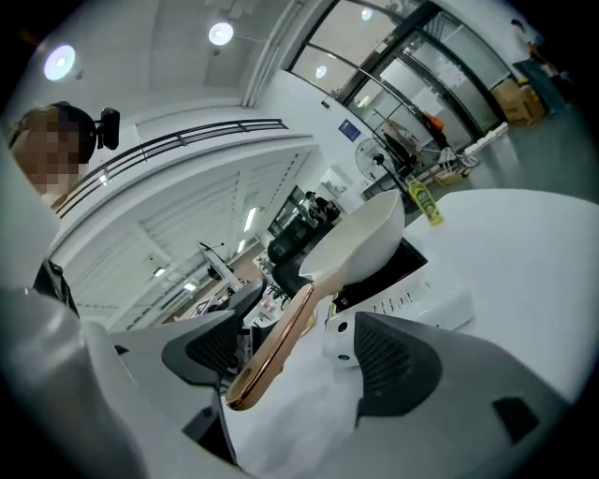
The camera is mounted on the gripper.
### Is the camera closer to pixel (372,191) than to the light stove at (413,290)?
No.

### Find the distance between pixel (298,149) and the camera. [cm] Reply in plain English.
Looking through the camera, pixel (298,149) is about 271.5 cm away.

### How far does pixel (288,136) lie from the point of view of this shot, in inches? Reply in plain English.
Measured from the camera, pixel (288,136) is 97.9 in away.

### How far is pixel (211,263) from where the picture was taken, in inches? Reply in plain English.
Looking through the camera, pixel (211,263) is about 67.8 in away.

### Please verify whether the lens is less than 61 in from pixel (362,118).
No.

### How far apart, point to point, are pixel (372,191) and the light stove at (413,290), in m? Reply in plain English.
Measured point to point, pixel (372,191) and the light stove at (413,290) are 3.378 m apart.

